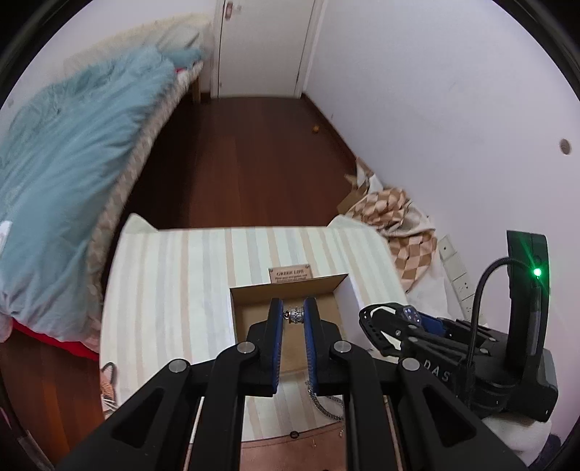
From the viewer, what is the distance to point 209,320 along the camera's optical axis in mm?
316

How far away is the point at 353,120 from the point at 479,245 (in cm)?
109.7

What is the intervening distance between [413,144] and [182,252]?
100.2 cm

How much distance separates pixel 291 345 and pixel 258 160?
1.171m

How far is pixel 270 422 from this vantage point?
244 mm

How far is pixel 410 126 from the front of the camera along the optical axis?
2.658ft

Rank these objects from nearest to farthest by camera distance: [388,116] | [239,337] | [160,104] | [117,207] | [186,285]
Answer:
1. [239,337]
2. [186,285]
3. [117,207]
4. [160,104]
5. [388,116]

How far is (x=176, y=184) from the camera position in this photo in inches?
41.36

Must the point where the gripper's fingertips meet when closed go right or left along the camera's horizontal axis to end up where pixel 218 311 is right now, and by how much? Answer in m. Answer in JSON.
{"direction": "left", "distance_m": 0.114}

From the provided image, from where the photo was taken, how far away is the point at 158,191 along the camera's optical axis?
100.6cm

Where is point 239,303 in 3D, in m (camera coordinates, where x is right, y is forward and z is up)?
(-0.079, 0.326, -0.089)

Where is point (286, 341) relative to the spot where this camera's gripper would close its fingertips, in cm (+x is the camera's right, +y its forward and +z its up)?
(-0.7, 18.8, -11.1)

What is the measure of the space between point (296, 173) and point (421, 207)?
718 mm

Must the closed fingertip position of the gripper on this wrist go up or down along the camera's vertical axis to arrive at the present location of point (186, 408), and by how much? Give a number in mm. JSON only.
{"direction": "down", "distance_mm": 16}

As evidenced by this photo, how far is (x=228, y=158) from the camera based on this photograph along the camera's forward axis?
1232mm

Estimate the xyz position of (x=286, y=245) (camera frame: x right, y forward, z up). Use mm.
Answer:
(-10, 414, 1)

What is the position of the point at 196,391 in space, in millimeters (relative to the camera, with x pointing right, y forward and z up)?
(-33, 60, -51)

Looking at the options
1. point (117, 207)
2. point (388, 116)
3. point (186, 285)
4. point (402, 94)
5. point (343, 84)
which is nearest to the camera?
point (186, 285)

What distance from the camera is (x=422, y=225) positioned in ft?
2.420

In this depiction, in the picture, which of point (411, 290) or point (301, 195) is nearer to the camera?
point (411, 290)

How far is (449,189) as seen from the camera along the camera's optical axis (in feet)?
2.254

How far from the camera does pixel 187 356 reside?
0.277 meters

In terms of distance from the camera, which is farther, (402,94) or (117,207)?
(402,94)

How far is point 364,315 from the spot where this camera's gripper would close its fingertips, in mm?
102

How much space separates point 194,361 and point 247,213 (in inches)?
32.24

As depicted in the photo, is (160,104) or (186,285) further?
(160,104)

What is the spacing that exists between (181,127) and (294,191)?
1082 mm
